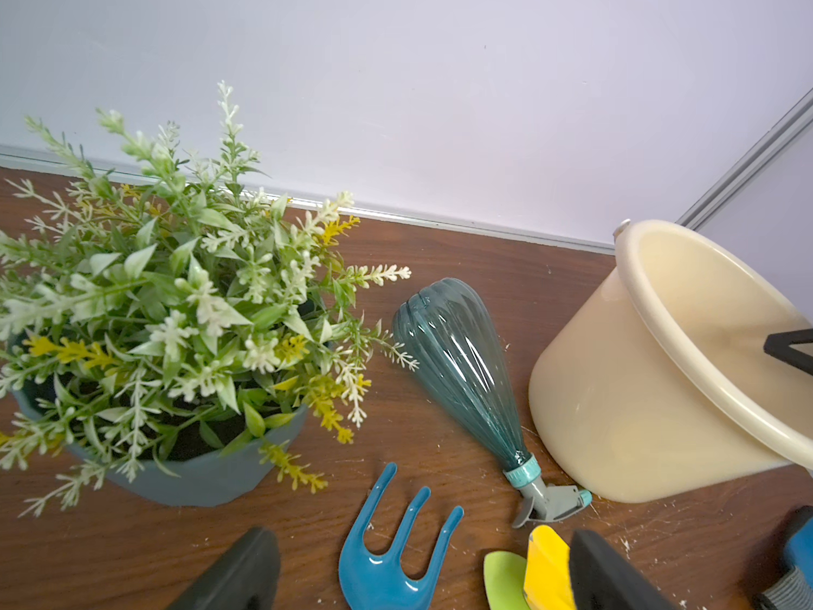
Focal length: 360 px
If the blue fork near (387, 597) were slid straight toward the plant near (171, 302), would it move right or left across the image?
Left.
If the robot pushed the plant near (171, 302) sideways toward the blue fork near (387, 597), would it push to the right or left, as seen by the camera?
Right.
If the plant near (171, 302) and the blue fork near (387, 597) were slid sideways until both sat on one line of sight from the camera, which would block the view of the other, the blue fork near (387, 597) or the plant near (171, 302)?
The plant.
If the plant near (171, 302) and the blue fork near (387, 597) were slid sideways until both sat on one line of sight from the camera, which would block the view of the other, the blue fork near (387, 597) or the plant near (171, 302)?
The plant.
